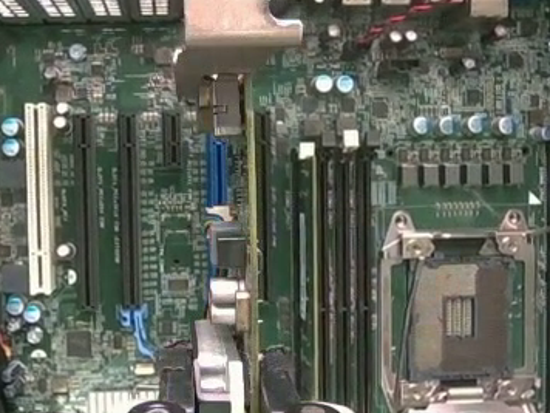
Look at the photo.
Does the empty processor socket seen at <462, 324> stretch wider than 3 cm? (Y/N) Y
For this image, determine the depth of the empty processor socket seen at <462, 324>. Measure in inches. Around 11.4 in
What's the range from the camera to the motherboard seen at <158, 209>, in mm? Around 286 mm
